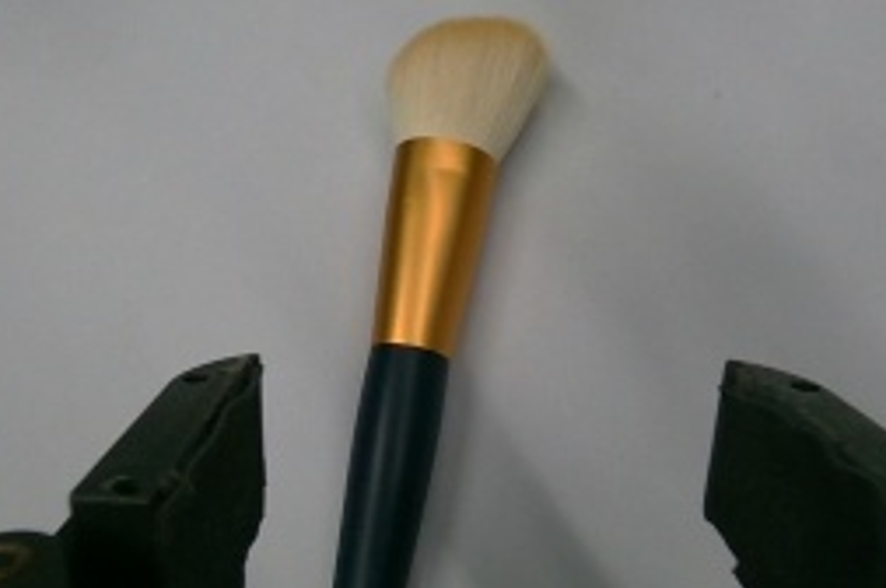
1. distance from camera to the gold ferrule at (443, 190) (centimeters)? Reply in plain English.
Seen from the camera, the gold ferrule at (443, 190) lies at a depth of 15.8 centimeters.
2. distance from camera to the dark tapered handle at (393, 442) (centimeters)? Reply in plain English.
Seen from the camera, the dark tapered handle at (393, 442) lies at a depth of 14.9 centimeters.
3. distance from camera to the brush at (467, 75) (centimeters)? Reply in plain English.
Seen from the camera, the brush at (467, 75) lies at a depth of 16.1 centimeters.
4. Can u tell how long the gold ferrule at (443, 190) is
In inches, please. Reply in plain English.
The longest visible dimension of the gold ferrule at (443, 190) is 1.7 inches.
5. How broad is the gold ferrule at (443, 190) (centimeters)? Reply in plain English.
The real-world width of the gold ferrule at (443, 190) is close to 2.0 centimeters.
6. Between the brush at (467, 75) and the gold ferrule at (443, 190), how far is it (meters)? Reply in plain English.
Measured in 3D, the distance from the gold ferrule at (443, 190) to the brush at (467, 75) is 0.026 meters.
